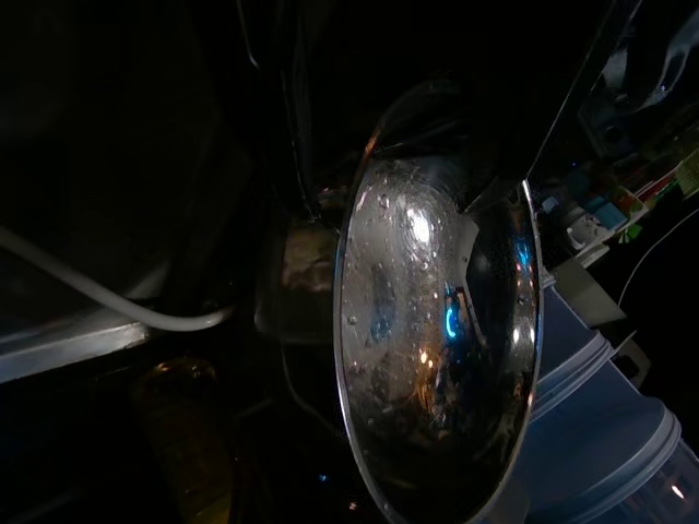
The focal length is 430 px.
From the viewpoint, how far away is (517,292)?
0.215 m

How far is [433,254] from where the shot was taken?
0.196 metres

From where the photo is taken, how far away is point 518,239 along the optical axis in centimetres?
21.1

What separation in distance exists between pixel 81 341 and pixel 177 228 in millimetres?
107

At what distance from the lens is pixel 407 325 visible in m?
0.193

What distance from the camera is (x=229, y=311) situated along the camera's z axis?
34.5 centimetres

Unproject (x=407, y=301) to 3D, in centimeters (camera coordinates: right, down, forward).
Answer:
(2.6, 1.4, 19.3)

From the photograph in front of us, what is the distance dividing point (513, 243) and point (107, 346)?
0.296 metres

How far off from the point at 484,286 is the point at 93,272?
0.268 meters

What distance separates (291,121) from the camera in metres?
0.074

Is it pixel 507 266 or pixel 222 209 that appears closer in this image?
pixel 507 266

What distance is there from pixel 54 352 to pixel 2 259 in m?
0.071

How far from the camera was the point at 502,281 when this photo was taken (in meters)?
0.215

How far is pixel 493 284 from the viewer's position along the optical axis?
0.703ft

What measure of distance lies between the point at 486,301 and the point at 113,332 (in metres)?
0.271

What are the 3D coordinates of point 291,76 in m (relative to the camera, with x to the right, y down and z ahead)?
(-0.009, -0.030, 0.068)

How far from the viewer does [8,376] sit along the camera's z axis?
28.3 centimetres

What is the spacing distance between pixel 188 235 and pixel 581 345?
42.1cm

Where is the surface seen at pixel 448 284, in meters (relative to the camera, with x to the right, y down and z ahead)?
(0.046, 0.007, 0.204)
